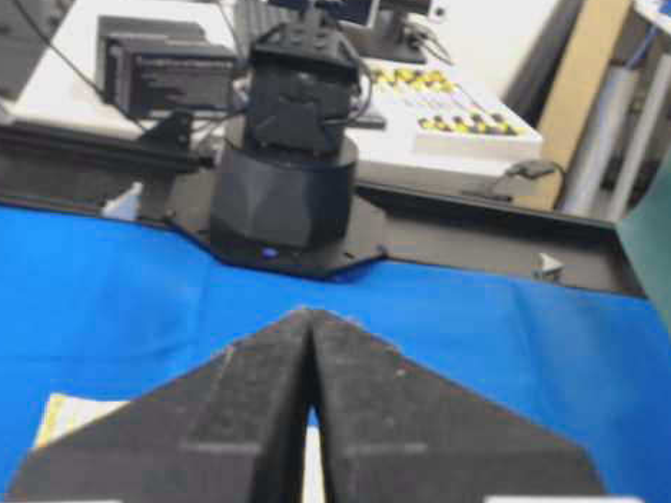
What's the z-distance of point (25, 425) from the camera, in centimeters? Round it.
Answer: 54 centimeters
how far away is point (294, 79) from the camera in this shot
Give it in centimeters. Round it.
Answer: 68 centimeters
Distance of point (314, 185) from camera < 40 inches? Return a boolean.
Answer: true
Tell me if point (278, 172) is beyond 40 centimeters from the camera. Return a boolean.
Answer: true
